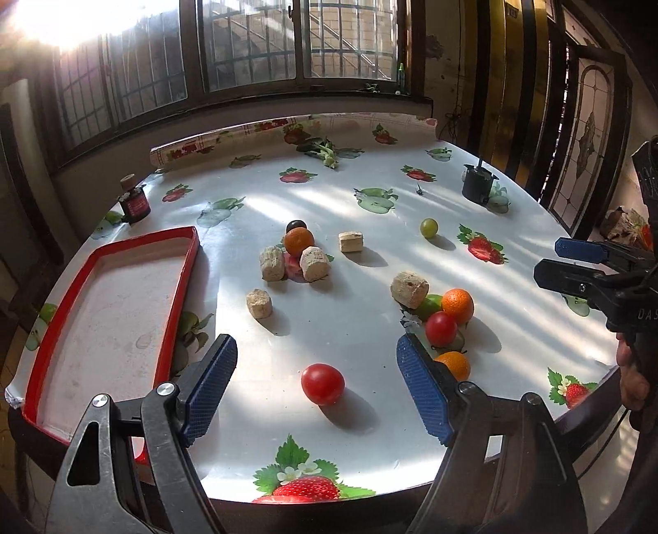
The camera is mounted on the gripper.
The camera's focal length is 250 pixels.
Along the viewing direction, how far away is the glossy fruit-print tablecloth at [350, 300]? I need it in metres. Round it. Its depth is about 0.26 metres.
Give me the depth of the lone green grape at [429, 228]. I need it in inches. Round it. 13 inches, roughly.
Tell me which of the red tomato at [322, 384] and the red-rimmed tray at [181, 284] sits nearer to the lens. It's the red tomato.
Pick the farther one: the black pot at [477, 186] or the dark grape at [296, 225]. The black pot is more distant.
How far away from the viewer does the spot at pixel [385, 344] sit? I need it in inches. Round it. Looks like 9 inches.
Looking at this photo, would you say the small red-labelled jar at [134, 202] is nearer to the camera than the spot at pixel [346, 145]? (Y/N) Y.
